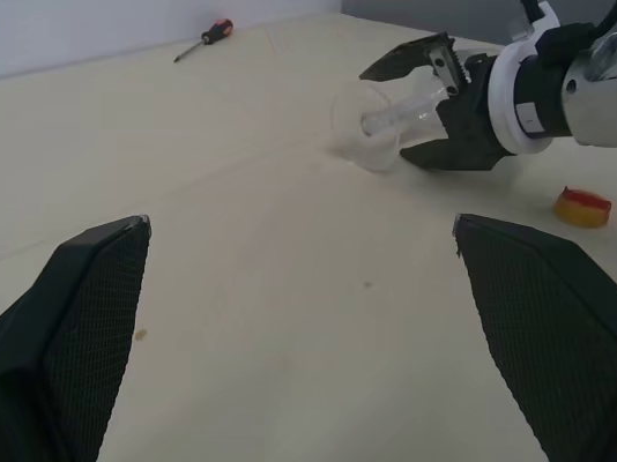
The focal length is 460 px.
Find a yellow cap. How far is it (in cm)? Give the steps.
Location: (581, 208)
Opposite edges: (577, 226), (586, 192)
Apparent size = √((586 − 577)² + (226 − 192)²) = 35 px
Physical size ≈ 2.4 cm
Depth = focal length × physical size / apparent size = 460 × 2.4 / 35 = 31.5 cm
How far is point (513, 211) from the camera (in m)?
0.306
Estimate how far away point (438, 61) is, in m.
0.284
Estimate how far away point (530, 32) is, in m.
0.273
